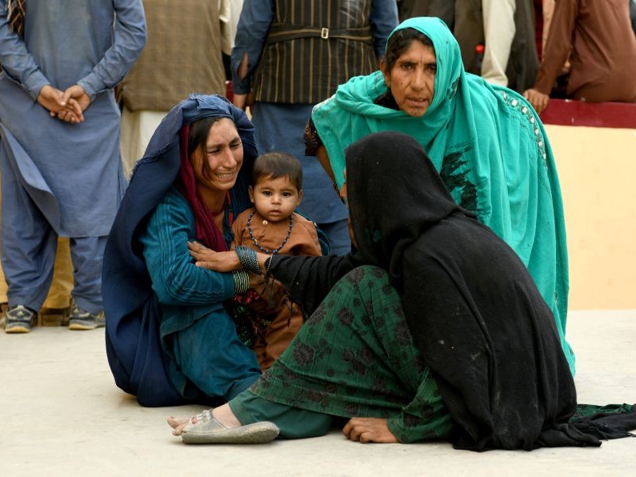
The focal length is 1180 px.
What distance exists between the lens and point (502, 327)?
11.2 ft

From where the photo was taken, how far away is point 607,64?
25.3ft

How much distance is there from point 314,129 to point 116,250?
1.03m

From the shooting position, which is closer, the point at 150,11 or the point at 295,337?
the point at 295,337

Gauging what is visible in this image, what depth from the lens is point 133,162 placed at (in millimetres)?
6886

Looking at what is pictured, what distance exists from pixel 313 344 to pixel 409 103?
48.8 inches

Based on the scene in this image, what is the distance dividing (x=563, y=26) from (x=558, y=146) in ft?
3.01

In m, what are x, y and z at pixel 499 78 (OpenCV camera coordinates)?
(1.14, -1.00, 7.41)

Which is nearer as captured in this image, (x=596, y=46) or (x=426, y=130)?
(x=426, y=130)

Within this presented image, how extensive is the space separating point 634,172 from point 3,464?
5.92 meters

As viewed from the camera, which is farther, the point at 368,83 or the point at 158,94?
the point at 158,94

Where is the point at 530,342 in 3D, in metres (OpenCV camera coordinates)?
(0.62, 0.30, 3.44)

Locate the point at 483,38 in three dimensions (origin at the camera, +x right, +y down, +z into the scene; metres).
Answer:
(1.04, -1.26, 7.44)

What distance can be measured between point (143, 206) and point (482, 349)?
4.58 ft

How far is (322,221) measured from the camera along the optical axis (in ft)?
20.6

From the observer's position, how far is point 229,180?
14.1 ft

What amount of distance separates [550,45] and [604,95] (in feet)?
2.37

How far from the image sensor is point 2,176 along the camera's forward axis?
5999mm

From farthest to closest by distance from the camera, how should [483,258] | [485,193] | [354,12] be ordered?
[354,12] → [485,193] → [483,258]

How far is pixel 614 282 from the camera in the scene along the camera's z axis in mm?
8501

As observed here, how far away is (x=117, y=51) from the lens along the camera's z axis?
235 inches

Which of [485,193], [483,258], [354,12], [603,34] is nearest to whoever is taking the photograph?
[483,258]

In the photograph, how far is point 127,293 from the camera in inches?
171
